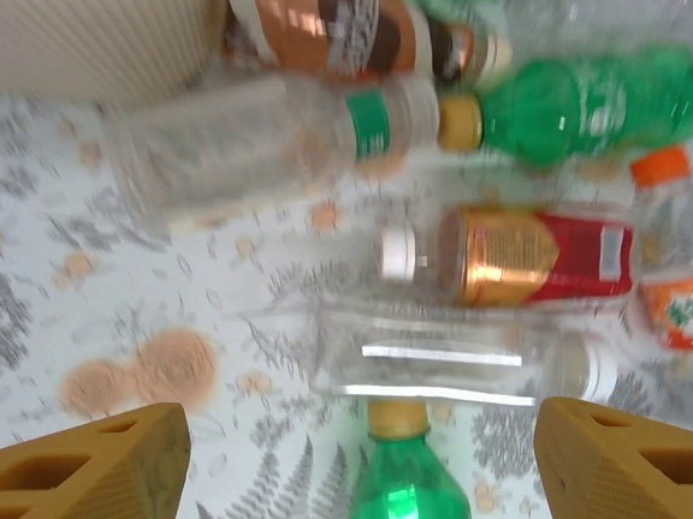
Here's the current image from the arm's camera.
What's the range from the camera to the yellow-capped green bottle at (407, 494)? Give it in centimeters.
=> 22.4 centimeters
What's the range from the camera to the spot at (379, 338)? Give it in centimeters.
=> 23.4 centimeters
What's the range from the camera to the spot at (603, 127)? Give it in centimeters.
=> 24.6 centimeters
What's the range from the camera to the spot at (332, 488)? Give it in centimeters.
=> 26.9 centimeters
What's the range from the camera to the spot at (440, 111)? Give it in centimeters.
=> 25.2 centimeters
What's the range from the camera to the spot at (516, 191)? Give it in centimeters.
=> 29.7 centimeters
